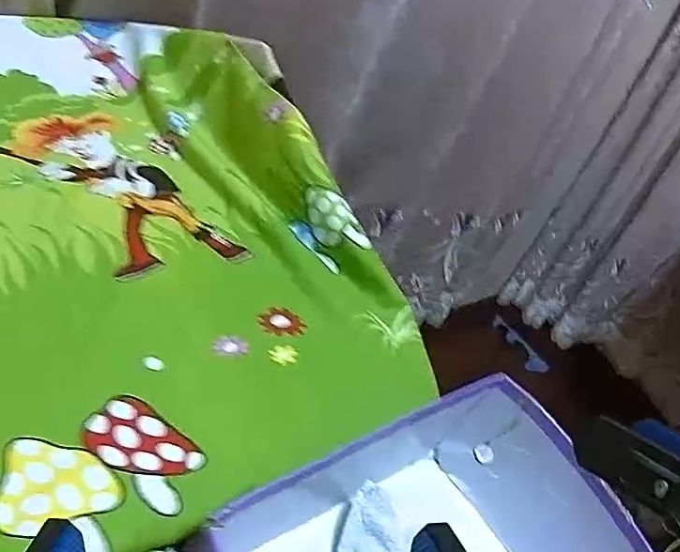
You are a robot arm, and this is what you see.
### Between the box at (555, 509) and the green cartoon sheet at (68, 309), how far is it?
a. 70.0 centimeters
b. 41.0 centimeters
b.

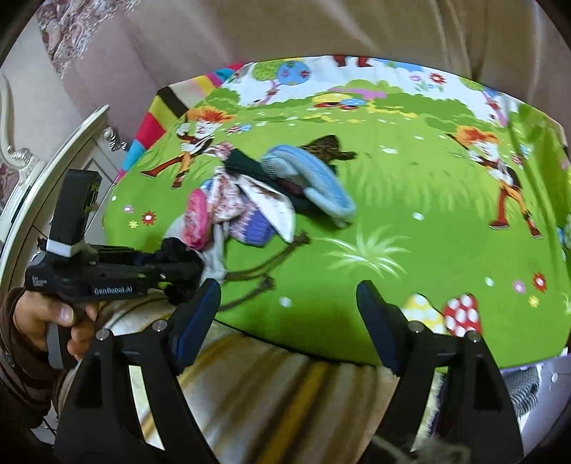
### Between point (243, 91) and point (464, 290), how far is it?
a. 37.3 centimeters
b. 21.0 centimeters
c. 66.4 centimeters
c.

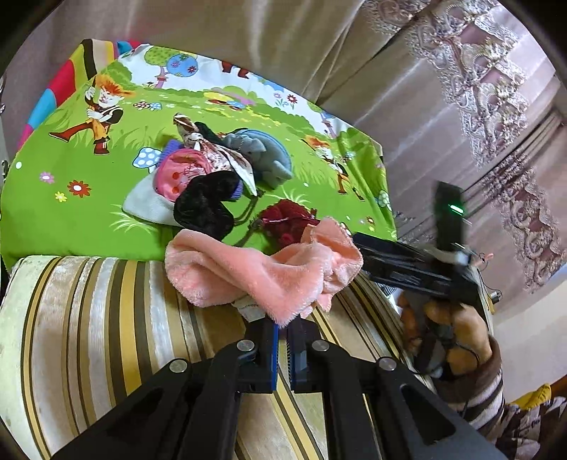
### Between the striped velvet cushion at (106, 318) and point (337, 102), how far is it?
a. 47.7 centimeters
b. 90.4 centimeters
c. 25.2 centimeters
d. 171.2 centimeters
b.

